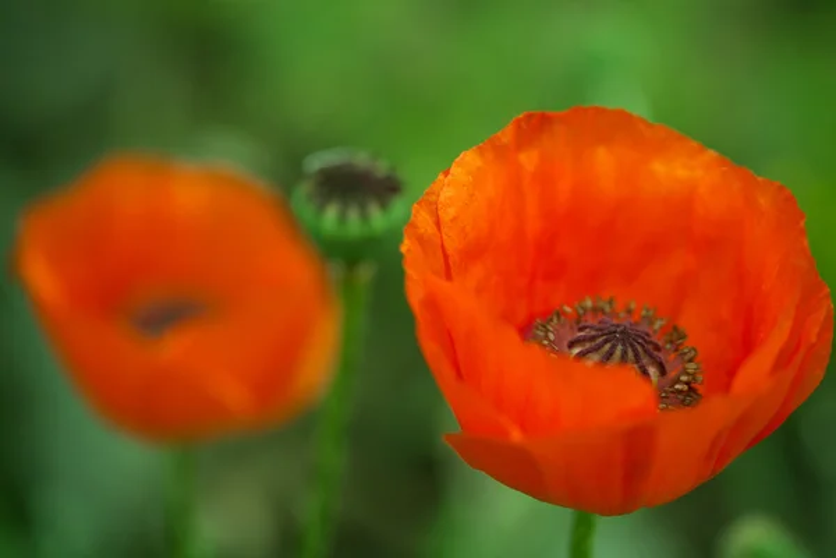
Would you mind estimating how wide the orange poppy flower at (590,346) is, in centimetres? About 7.8 centimetres.
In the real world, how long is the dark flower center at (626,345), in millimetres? About 33 millimetres.
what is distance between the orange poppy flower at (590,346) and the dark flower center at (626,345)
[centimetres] About 0.7 centimetres.
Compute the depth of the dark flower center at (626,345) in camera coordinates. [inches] About 14.0 inches.
